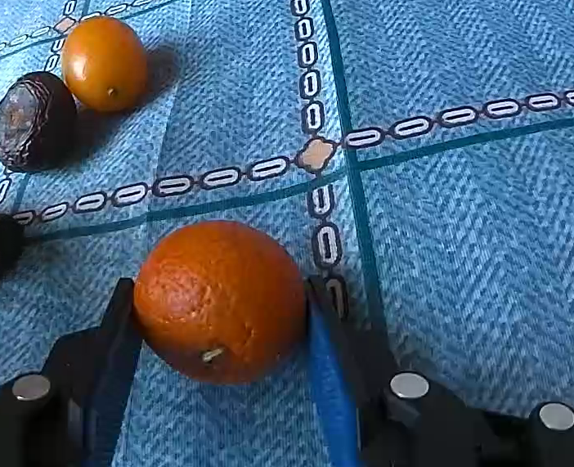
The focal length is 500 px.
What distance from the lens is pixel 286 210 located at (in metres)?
0.15

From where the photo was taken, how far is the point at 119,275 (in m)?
0.15

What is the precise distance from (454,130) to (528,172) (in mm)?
27

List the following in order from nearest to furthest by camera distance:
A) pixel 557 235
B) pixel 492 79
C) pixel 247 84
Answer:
pixel 557 235 < pixel 492 79 < pixel 247 84

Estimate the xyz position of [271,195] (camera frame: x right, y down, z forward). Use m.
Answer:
(-0.005, -0.011, 0.152)

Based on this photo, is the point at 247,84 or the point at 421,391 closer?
the point at 421,391

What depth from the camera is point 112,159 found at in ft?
0.57

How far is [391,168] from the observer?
0.15 metres

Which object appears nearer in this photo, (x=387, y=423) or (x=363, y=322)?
(x=387, y=423)

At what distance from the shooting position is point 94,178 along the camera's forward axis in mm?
170

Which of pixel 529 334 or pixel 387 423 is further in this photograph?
pixel 529 334

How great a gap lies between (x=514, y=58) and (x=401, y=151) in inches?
2.45

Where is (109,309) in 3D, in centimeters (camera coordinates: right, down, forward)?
(-3.6, 1.7, 10.0)

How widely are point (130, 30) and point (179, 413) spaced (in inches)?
5.63

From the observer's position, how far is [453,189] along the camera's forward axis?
0.451 feet

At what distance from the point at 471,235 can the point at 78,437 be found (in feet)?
0.34

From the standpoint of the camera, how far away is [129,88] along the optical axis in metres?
0.18

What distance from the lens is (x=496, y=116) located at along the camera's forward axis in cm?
14.9

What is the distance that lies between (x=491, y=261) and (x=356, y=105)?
0.07 metres

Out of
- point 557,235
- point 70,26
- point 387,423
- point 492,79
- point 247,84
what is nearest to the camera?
point 387,423

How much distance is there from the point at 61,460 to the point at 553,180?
0.453ft

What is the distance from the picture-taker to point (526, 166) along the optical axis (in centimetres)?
13.7

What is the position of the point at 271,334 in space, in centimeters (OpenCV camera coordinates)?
(-0.3, 2.1, 10.2)
